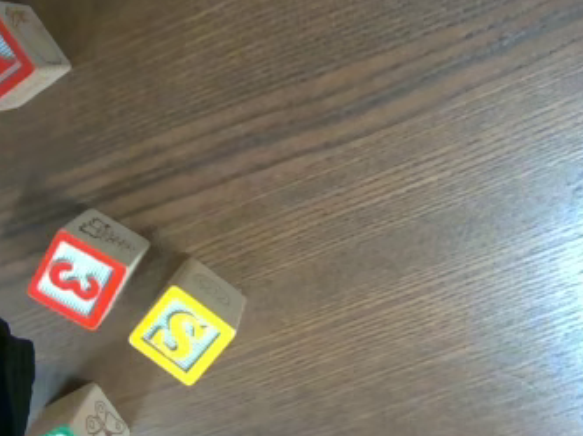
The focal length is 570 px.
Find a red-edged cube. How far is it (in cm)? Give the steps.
Pixel: (97, 251)
Edge pixels: (59, 312), (114, 220)
Apparent size = √((114 − 59)² + (312 − 220)²) = 107 px
Real size ≈ 4.0 cm
Distance from the camera = focal length × real size / apparent size = 570 × 4.0 / 107 = 21.3 cm
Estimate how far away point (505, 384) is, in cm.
24.5
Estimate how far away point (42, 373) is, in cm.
25.2
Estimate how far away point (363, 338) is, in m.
0.24
